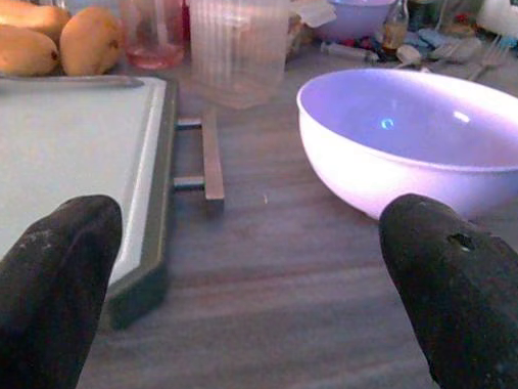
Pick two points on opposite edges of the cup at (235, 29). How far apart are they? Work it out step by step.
Real span ≈ 8.6 cm
Endpoints: (190, 29), (287, 29)
Span in the image = 287 − 190 = 97 px
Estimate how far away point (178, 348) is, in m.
0.17
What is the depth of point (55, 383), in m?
0.07
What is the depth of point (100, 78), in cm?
36.9
